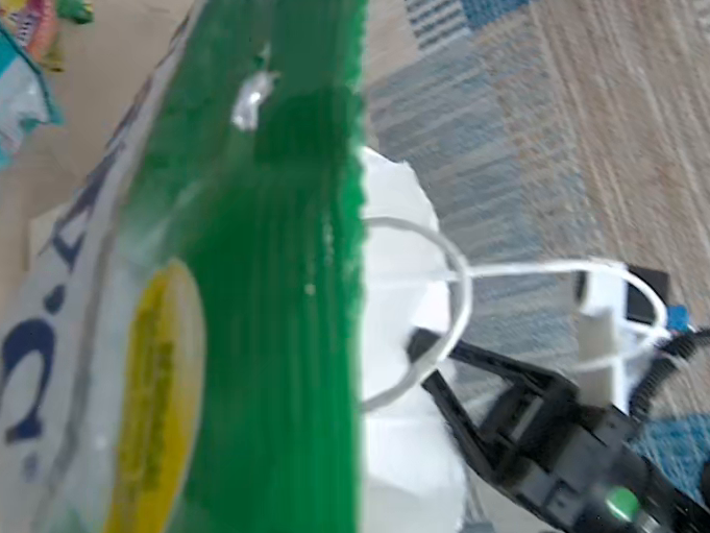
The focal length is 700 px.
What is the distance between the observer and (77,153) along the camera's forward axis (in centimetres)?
58.5

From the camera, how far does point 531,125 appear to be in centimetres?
76.9

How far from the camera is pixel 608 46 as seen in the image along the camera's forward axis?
0.723 metres

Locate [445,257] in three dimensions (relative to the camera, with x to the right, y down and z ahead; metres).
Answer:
(0.050, -0.007, 0.443)

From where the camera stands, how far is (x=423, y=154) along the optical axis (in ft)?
2.731

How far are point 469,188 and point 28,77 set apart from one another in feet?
1.609

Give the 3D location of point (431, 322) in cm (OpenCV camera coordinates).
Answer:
(4.0, 2.9, 43.9)

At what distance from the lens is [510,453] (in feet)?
1.357

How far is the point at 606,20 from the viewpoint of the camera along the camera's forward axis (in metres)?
0.719

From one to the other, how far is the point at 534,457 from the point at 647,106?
0.424 metres

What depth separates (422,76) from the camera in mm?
820

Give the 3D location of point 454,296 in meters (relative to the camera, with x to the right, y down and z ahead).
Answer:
(0.058, 0.016, 0.473)

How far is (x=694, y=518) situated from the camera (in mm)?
421

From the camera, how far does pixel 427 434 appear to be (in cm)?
43.1
